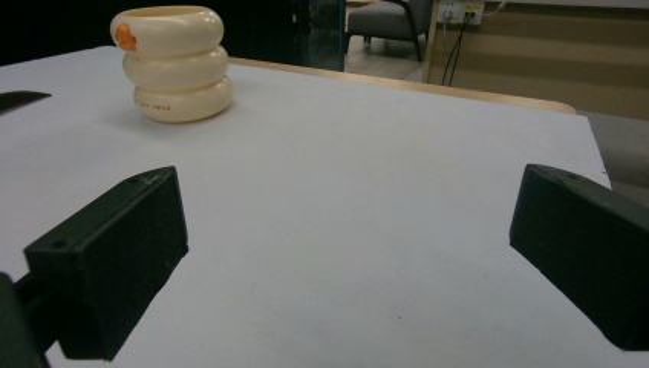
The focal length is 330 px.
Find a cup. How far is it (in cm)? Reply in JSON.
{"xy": [173, 65], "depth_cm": 30.8}
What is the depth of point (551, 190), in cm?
8.0
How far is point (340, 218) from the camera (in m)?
0.216
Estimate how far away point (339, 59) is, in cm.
211.5
